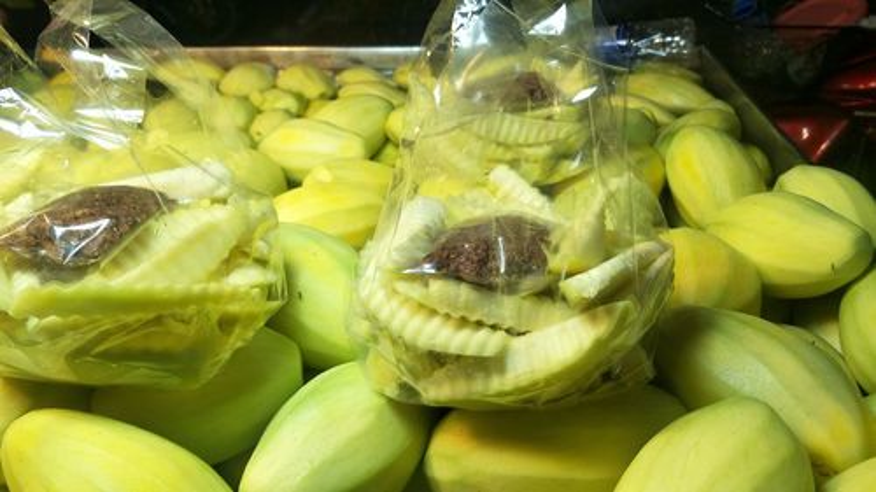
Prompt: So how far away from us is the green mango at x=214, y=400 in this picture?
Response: Along the camera's viewing axis, the green mango at x=214, y=400 is 63.2 centimetres out.

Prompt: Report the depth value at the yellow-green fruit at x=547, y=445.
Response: As far as I can tell, the yellow-green fruit at x=547, y=445 is 60.5 centimetres from the camera.

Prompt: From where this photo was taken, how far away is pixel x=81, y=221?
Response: From the viewpoint of this photo, pixel x=81, y=221 is 59.4 centimetres away.

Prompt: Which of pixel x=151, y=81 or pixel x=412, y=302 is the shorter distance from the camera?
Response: Of pixel x=151, y=81 and pixel x=412, y=302, the camera is closer to pixel x=412, y=302.

